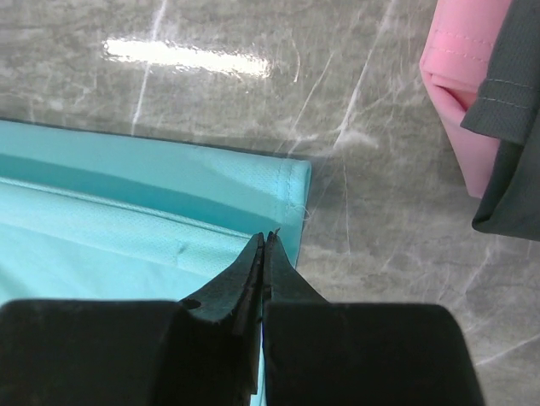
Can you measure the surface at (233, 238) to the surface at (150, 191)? Approximately 64 millimetres.
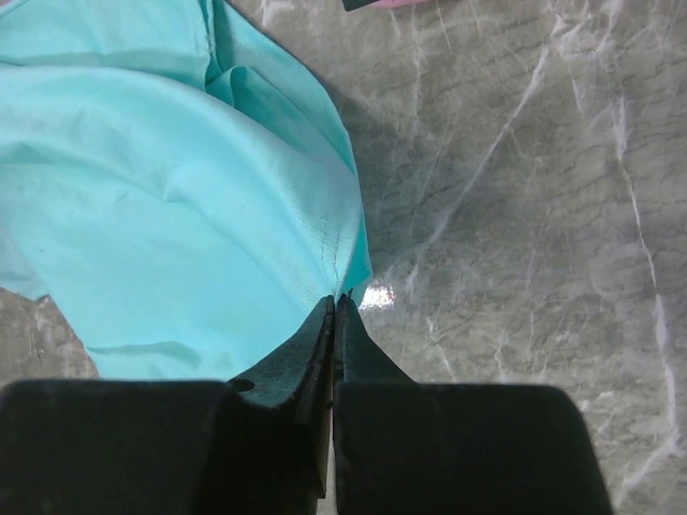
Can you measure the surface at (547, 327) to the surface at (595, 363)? Approximately 34 millimetres.
